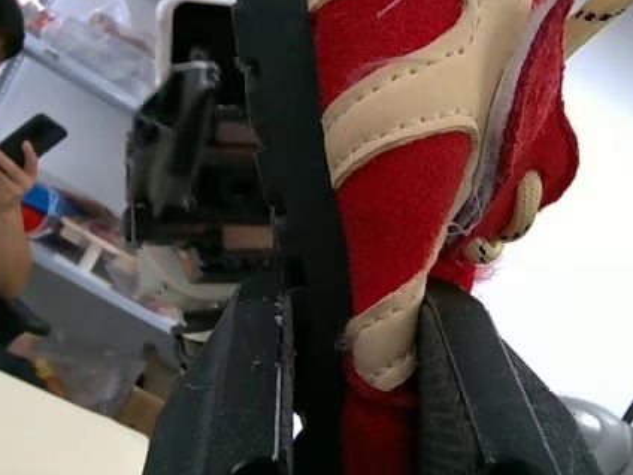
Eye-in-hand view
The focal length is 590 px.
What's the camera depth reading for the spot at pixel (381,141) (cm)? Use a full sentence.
The z-distance from the camera to the spot at pixel (381,141) is 7.6 centimetres.
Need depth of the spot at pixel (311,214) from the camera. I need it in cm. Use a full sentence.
The spot at pixel (311,214) is at a depth of 8.4 centimetres.
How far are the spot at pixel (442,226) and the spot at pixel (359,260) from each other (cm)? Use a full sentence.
The spot at pixel (442,226) and the spot at pixel (359,260) sit about 1.2 centimetres from each other.
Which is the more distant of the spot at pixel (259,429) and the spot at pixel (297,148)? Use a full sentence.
Between the spot at pixel (259,429) and the spot at pixel (297,148), the one lying at greater depth is the spot at pixel (297,148).
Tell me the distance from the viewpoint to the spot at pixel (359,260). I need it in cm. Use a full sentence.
The estimated depth of the spot at pixel (359,260) from the camera is 7.9 centimetres.
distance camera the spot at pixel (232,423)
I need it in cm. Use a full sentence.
Seen from the camera, the spot at pixel (232,423) lies at a depth of 6.1 centimetres.
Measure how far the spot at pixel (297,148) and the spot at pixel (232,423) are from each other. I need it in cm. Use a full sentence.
Measured point to point, the spot at pixel (297,148) and the spot at pixel (232,423) are 4.0 centimetres apart.
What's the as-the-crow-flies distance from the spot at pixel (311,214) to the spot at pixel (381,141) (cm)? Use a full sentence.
The spot at pixel (311,214) and the spot at pixel (381,141) sit about 1.5 centimetres from each other.
